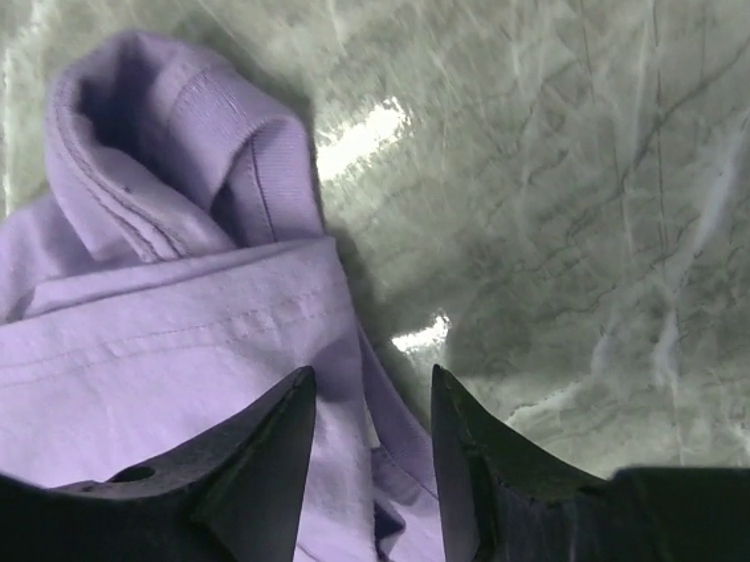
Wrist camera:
Input: What's the horizontal offset of the lavender cloth at 145,298 from the tool tip in this view? (in millimetres) No need to be exact.
Output: 63 mm left
Input: What advance is still needed to bring the fingertips level with the lavender cloth at 145,298? (in millimetres) No need to be exact.
Output: 15 mm
